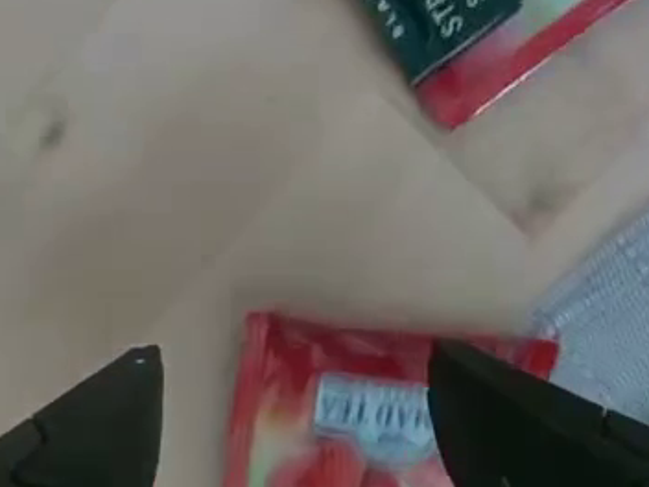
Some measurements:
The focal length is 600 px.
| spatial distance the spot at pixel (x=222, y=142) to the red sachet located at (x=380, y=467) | 0.072 metres |
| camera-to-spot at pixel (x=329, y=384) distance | 0.118 metres |
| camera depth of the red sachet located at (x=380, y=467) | 0.123 metres |
